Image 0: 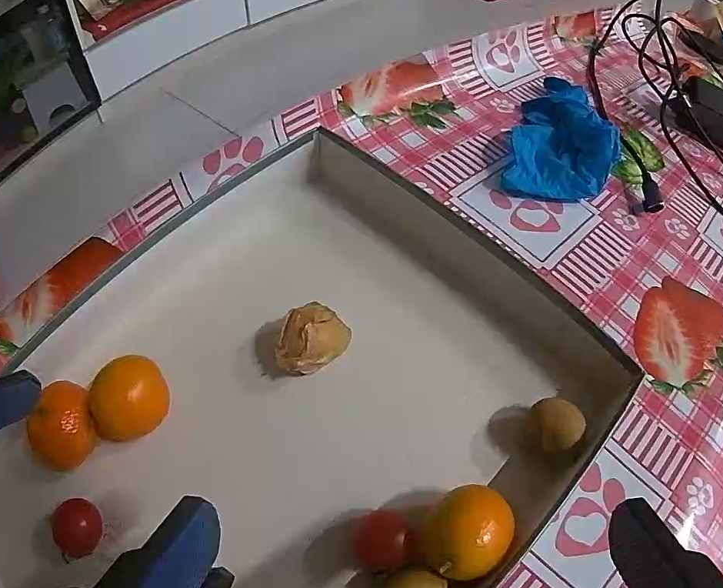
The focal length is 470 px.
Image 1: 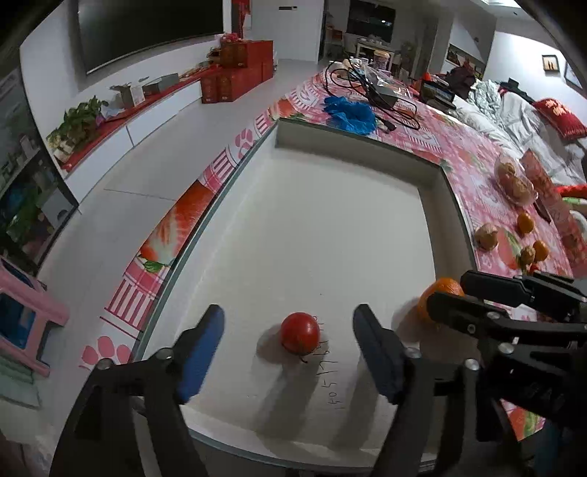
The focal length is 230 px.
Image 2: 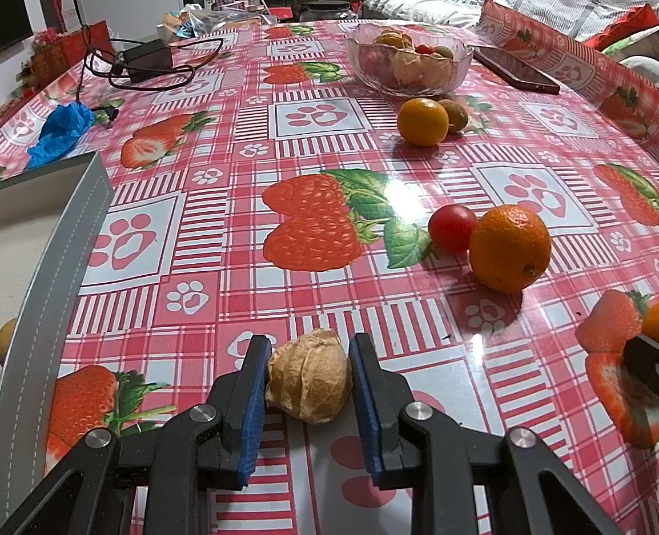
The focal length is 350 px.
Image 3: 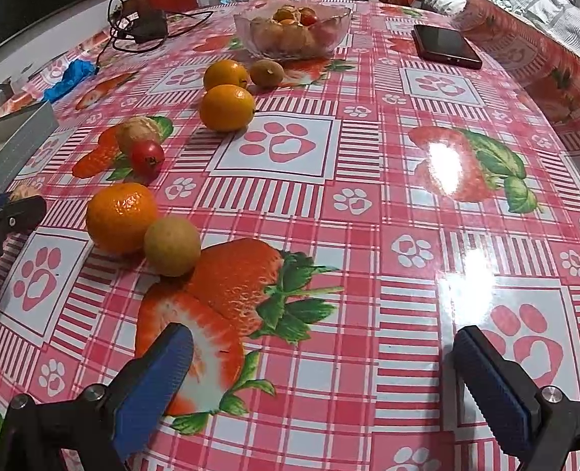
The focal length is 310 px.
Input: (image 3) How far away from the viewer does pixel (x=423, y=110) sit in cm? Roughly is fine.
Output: I'd estimate 21 centimetres.
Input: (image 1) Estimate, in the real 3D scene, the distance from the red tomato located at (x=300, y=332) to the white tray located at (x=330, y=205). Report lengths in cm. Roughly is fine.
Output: ~13 centimetres
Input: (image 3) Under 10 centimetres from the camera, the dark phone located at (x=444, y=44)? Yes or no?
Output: No
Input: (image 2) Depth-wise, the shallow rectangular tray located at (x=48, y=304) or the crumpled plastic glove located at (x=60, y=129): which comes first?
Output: I'd say the shallow rectangular tray.
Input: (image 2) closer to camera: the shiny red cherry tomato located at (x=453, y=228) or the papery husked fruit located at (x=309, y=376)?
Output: The papery husked fruit, by the look of it.
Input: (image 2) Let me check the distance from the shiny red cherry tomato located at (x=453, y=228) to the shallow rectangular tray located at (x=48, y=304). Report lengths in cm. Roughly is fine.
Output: Somewhere around 19 centimetres.
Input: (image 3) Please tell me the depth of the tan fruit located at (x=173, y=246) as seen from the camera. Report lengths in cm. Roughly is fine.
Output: The depth is 12 centimetres.
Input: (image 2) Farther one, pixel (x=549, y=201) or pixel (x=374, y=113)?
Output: Pixel (x=374, y=113), I'd say.
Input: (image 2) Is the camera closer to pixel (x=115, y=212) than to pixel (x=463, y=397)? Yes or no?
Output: No
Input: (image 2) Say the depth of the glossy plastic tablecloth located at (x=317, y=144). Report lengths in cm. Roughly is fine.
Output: Depth: 23 centimetres.
